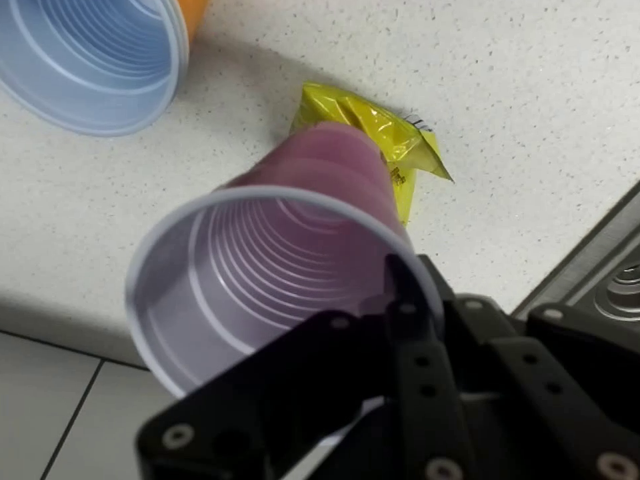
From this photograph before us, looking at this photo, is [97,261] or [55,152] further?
[97,261]

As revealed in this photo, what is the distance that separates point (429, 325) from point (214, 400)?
5.5cm

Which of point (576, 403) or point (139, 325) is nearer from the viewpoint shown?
point (576, 403)

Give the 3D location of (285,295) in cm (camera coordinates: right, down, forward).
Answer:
(-1.4, 2.3, 20.3)

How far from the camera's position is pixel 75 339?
0.582 meters

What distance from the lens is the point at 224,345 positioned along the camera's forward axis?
0.556 ft

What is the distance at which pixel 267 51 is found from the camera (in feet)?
1.075

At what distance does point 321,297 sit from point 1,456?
0.482 metres

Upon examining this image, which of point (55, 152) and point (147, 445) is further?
point (55, 152)

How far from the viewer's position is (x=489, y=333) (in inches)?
4.51

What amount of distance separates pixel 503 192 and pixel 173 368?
302mm

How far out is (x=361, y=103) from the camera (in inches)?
12.09

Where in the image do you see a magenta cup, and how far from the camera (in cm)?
[265, 259], 21.0 cm

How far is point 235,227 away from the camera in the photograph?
202mm

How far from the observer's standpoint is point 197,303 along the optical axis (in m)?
0.169

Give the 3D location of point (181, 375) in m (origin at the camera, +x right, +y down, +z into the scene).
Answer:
(-0.043, 0.042, 0.150)

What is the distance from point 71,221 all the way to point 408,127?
0.322m

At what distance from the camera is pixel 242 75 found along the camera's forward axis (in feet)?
1.119
